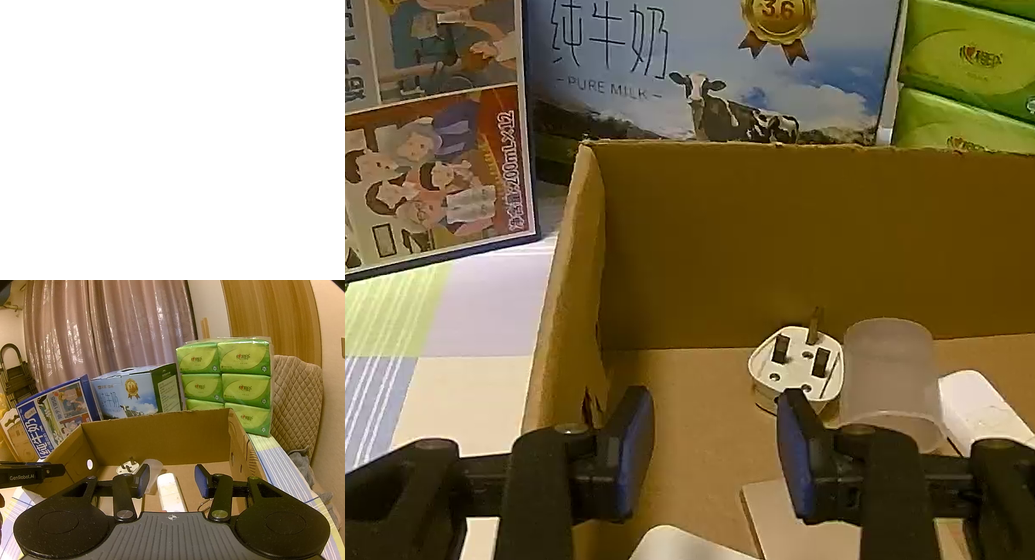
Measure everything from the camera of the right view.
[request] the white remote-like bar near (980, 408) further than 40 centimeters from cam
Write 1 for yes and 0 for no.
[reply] 0
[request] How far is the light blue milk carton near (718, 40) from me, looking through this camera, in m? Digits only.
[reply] 0.375
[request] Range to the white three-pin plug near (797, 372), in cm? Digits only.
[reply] 31.7
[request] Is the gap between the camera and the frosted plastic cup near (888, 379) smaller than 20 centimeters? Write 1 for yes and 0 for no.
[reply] 0
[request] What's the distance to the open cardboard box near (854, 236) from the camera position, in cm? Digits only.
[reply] 30.9
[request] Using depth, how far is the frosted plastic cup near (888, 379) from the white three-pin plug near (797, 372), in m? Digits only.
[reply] 0.047
